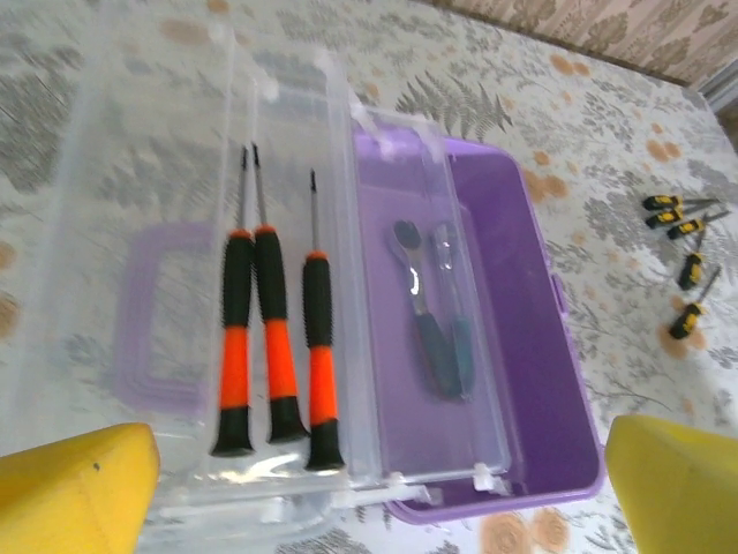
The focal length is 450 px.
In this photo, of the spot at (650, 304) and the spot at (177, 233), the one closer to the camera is the spot at (177, 233).
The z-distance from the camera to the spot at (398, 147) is 347 mm.
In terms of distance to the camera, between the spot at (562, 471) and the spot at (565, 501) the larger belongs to the spot at (562, 471).
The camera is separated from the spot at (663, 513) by 76 mm.
